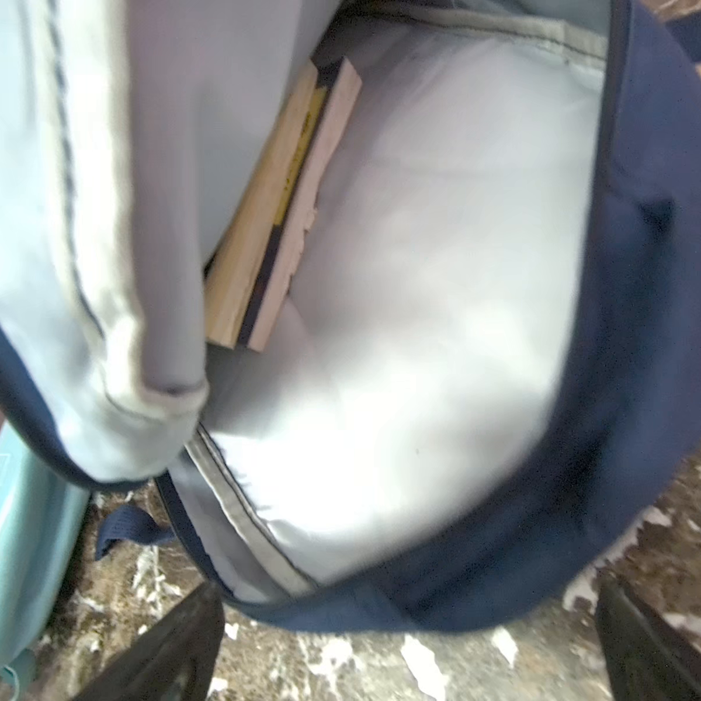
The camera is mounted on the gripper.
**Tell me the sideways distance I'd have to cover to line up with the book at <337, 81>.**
Just about 3.3 cm left.

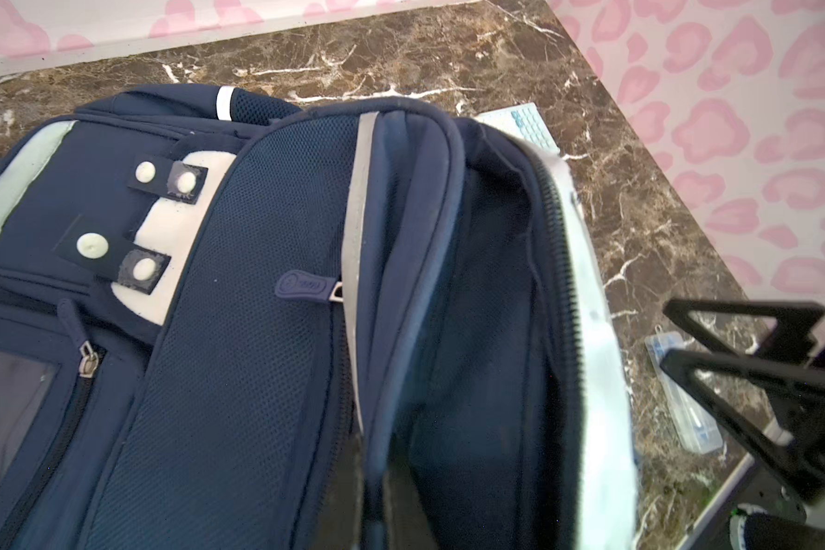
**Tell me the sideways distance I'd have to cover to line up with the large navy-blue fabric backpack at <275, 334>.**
Just about 4.3 cm left.

